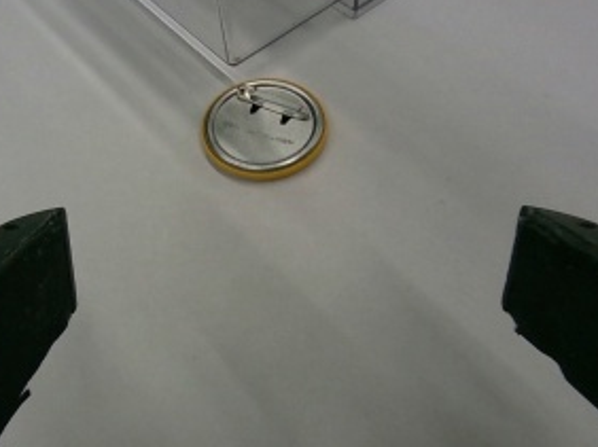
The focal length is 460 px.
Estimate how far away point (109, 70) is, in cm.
19.0
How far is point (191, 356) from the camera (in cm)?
12.6
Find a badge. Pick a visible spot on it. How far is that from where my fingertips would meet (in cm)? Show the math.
Where the fingertips would meet: pixel (283, 219), depth ≈ 11.2 cm
Badge: pixel (261, 130), depth ≈ 16.3 cm
Ahead = object depth − fingertip depth = 16.3 − 11.2 = 5.1 cm
Right of the fingertips ≈ -0.4 cm
Down from the fingertips ≈ -2.8 cm
Distance = √(ahead² + right² + down²) = √(5.1² + (-0.4)² + (-2.8)²) = 5.8 cm
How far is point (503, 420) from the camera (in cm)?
11.1
